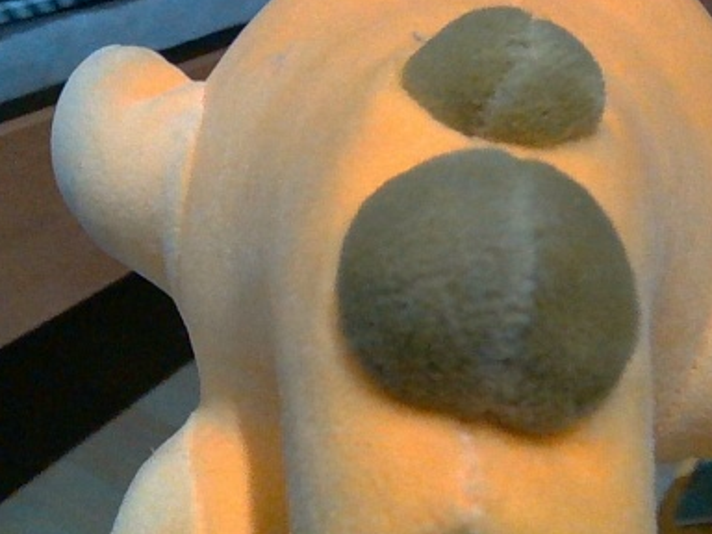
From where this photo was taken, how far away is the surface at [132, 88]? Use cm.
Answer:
roughly 14.6 centimetres
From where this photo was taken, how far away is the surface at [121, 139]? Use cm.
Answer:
roughly 13.6 centimetres
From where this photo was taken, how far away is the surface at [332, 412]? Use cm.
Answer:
roughly 6.1 centimetres
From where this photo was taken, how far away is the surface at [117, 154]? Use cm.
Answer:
roughly 13.5 centimetres
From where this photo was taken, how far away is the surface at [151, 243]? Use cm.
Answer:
roughly 13.1 centimetres
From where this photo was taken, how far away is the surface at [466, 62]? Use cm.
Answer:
roughly 6.6 centimetres
